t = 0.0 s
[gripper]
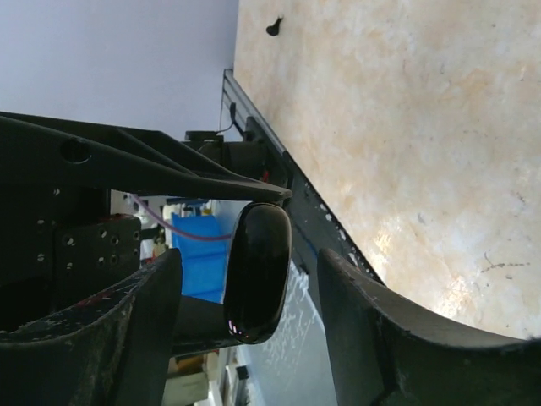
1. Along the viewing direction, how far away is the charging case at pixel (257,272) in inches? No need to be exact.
The camera is 5 inches from the charging case at pixel (257,272).
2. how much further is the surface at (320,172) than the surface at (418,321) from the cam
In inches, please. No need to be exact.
By about 14 inches.
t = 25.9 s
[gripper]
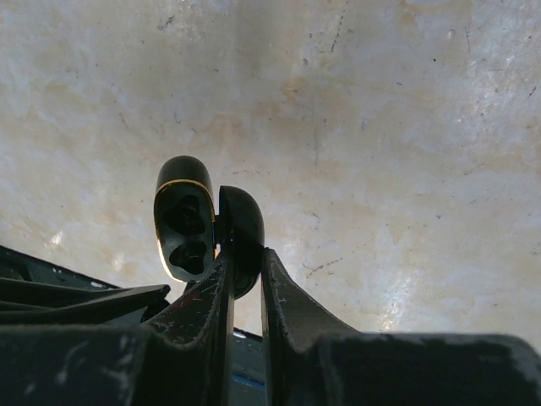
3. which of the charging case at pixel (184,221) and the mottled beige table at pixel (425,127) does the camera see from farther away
The more distant is the mottled beige table.
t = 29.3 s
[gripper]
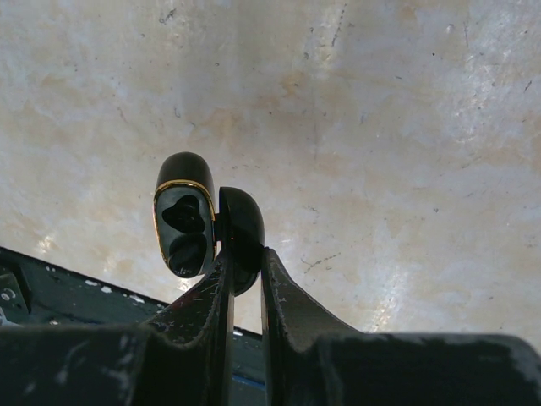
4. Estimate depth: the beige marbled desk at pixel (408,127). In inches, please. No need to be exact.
The camera is 7 inches from the beige marbled desk at pixel (408,127).
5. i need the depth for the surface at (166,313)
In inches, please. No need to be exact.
Depth: 3 inches.
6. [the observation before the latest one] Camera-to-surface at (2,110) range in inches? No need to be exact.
10 inches, roughly.
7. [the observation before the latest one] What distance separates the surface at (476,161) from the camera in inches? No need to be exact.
That's 7 inches.
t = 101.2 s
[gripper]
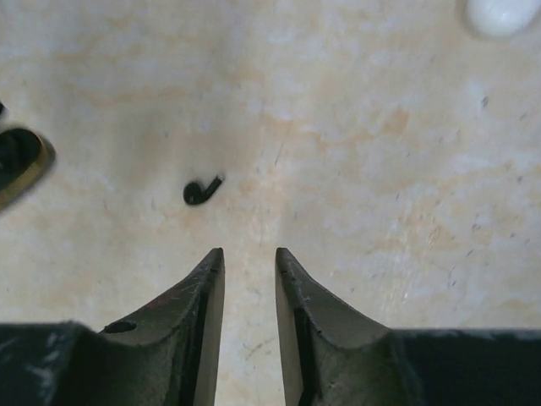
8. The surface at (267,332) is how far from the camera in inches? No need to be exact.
Its depth is about 11 inches.
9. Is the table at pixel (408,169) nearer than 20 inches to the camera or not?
Yes
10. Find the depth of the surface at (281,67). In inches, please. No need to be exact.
The surface at (281,67) sits about 10 inches away.
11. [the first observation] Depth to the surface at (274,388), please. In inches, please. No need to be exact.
Around 25 inches.
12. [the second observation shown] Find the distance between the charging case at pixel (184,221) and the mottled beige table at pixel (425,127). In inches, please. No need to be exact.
About 5 inches.
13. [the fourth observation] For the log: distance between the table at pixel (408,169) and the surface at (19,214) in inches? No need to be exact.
12 inches or so.
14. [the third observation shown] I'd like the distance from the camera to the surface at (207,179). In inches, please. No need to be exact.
That's 5 inches.
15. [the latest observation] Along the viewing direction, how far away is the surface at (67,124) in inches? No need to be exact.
The depth is 11 inches.
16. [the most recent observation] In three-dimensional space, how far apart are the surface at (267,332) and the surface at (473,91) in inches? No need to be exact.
It's about 9 inches.
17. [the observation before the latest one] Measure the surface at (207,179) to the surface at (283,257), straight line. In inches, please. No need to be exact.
Somewhere around 5 inches.
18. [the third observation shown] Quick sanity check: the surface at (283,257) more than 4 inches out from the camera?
Yes
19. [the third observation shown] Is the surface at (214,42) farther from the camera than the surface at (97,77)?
No
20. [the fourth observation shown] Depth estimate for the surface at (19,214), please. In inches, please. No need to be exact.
11 inches from the camera.
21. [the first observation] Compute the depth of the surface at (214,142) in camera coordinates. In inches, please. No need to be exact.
Maybe 20 inches.
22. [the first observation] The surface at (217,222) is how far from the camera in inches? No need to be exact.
Estimated at 35 inches.
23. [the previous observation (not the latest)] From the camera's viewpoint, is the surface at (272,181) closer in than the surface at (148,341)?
No
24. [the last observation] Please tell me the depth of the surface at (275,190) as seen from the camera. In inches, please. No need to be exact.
10 inches or so.
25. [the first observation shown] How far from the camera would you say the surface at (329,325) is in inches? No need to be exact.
Around 5 inches.
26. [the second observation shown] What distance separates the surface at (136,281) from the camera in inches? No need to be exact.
Maybe 13 inches.
